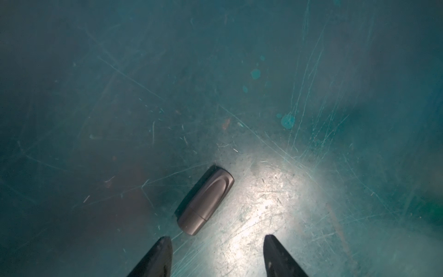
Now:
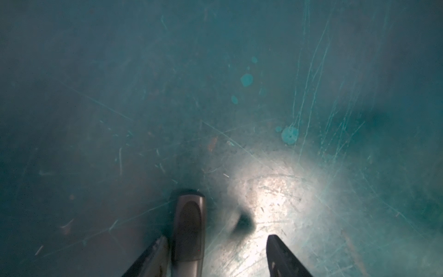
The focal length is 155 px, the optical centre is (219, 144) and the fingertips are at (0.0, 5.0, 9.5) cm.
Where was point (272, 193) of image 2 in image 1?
[271, 168]
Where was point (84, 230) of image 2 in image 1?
[122, 186]
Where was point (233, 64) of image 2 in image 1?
[245, 60]
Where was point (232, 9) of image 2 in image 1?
[247, 16]
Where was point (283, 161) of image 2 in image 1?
[281, 142]
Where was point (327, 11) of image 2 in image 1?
[322, 22]
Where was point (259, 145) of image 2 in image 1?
[263, 127]
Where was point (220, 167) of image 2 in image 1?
[231, 143]
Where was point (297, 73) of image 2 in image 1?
[296, 71]
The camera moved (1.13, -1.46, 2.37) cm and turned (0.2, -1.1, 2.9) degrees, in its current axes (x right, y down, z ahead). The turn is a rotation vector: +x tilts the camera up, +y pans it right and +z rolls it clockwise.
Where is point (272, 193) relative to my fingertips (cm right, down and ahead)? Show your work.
Match in image 1: (271, 168)
Lens distortion: small
Without the rotation = (271, 168) rotated by (-0.2, 1.1, -2.9) degrees = (276, 166)
Shift in y = 166 − 193 = -27 px
Pixels from centre = 166 − 144 = 22 px
Depth = (focal length × move down − pixels from centre × move ahead) ÷ shift = (155 × (-1.46) − 22 × 2.37) ÷ (-27) = (-226.3 − 52.14) ÷ (-27) = -278.44 ÷ (-27) = 10.3 cm
Right of the camera ≈ 3.5 cm
Down from the camera ≈ 3.0 cm
Offset = (right, down, depth) − fingertips = (3.5, 3.0, 10.3) − (0.0, 5.0, 9.5) = (3.5, -2.0, 0.8) cm
Between the fingers? no
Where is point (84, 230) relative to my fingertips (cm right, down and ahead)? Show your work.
Match in image 1: (122, 186)
Lens distortion: small
Without the rotation = (122, 186) rotated by (-0.2, 1.1, -2.9) degrees = (128, 191)
Shift in x = 128 − 84 = 44 px
Pixels from centre = 128 − 219 = -91 px
Depth = (focal length × move right − pixels from centre × move ahead) ÷ shift = (155 × 1.13 − (-91) × 2.37) ÷ 44 = (175.15 − (-215.67)) ÷ 44 = 390.82 ÷ 44 = 8.9 cm
Right of the camera ≈ -7.7 cm
Down from the camera ≈ 4.6 cm
Offset = (right, down, depth) − fingertips = (-7.7, 4.6, 8.9) − (0.0, 5.0, 9.5) = (-7.7, -0.4, -0.6) cm
Between the fingers? no
